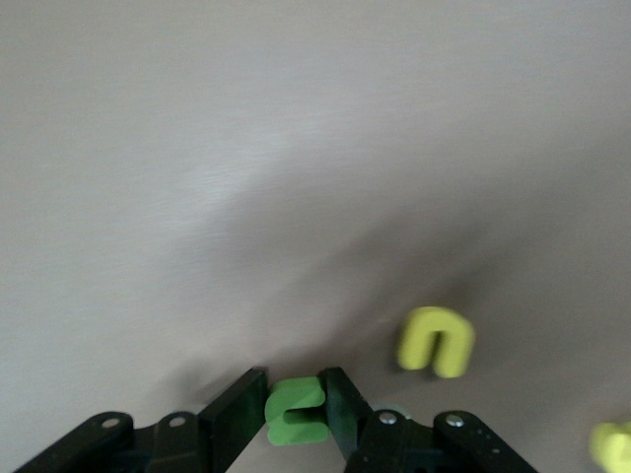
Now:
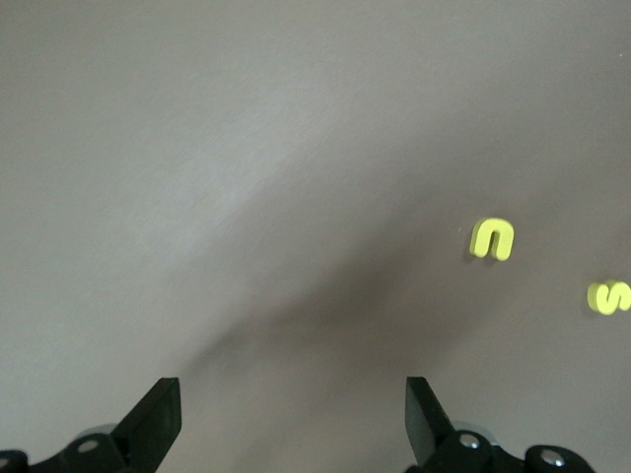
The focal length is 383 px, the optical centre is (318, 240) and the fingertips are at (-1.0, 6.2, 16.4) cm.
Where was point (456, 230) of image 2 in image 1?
[378, 322]
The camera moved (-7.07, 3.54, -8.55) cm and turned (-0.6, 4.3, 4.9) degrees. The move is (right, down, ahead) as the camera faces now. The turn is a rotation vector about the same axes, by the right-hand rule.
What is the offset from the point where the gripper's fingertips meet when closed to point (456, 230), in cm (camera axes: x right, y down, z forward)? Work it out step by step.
Match in image 1: (378, 322)
Lens distortion: small
Corrected for the turn = (378, 322) rotated by (0.6, -4.3, -4.9) degrees = (355, 313)
Disparity in x = 355 - 456 = -101 px
Pixels from centre = 355 - 318 = 37 px
Depth = (focal length × move right - pixels from centre × move ahead) / disparity = (383 × (-7.07) - 37 × (-8.55)) / (-101) = (-2707.81 - (-316.35)) / (-101) = -2391.46 / (-101) = 23.7 cm
Right of the camera = (x - centre x) × depth / focal length = (456 - 318) × 23.7 / 383 = 8.5 cm
Down from the camera = (y - centre y) × depth / focal length = (230 - 240) × 23.7 / 383 = -0.6 cm
Offset = (right, down, depth) - fingertips = (8.5, -0.6, 23.7) - (-1.0, 6.2, 16.4) = (9.5, -6.8, 7.3) cm
Between the fingers? no
